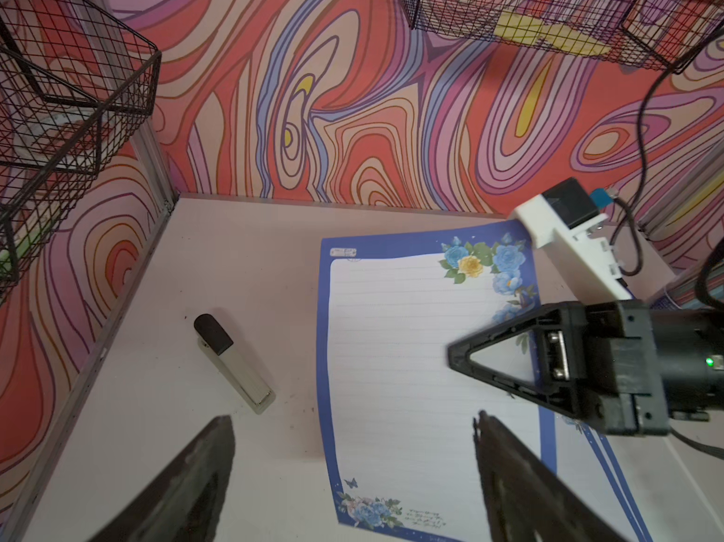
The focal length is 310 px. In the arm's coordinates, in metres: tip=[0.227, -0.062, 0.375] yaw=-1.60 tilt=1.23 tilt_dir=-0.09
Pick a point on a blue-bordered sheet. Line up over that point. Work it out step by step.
Blue-bordered sheet: pixel (410, 290)
Spot straight below the gripper: (302, 533)
Offset right in the image ≈ 0.056 m
Offset up in the image ≈ 0.113 m
Image right, in the arm's axes = (cos(yaw), sin(yaw)) = (cos(-1.60), sin(-1.60)) = (-0.029, -1.000)
Image up, in the arm's axes = (-sin(yaw), cos(yaw)) = (1.000, -0.029)
Move = offset right × image right + offset up × image up = 0.056 × (-0.029, -1.000) + 0.113 × (1.000, -0.029) = (0.111, -0.059) m
Goal = tip + move = (0.227, -0.062) + (0.111, -0.059) = (0.338, -0.121) m
Distance to move = √(0.111² + (-0.059)²) = 0.126 m
Lined up already (within 0.02 m)? 0.126 ≥ 0.02, so no
